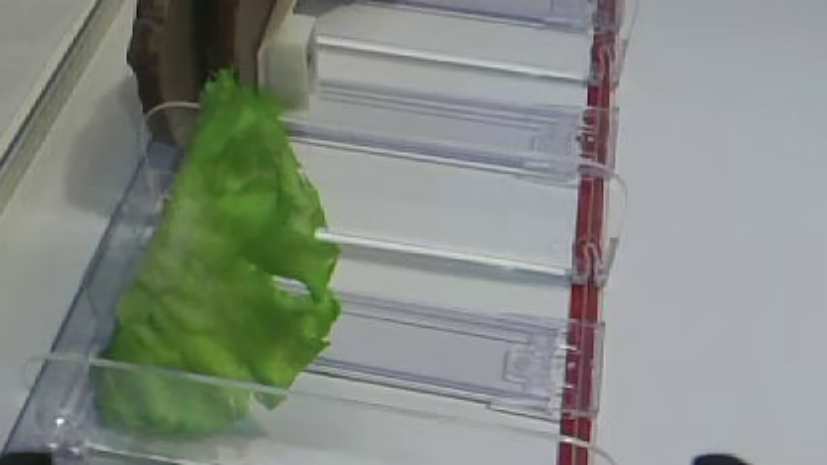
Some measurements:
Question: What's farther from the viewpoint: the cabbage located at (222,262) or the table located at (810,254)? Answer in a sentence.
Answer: Measured from the camera, the farther of the cabbage located at (222,262) and the table located at (810,254) is the table.

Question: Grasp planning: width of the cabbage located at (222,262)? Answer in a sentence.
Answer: To fit around the cabbage located at (222,262), the fingers should spread 0.066 m.

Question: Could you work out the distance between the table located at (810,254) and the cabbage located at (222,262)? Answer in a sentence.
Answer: Going straight from the table located at (810,254) to the cabbage located at (222,262) covers 0.235 m.

